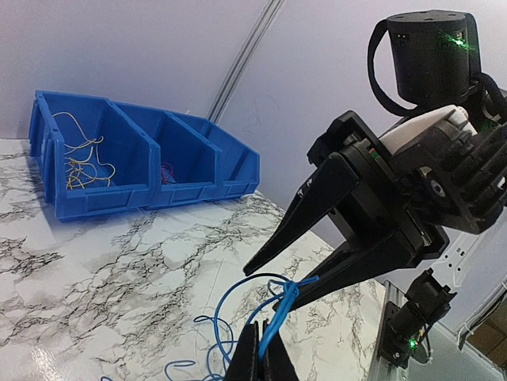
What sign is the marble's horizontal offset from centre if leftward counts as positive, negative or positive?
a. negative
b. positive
b
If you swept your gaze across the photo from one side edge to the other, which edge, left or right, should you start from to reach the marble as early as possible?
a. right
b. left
b
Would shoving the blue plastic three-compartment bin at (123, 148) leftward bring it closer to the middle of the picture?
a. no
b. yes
a
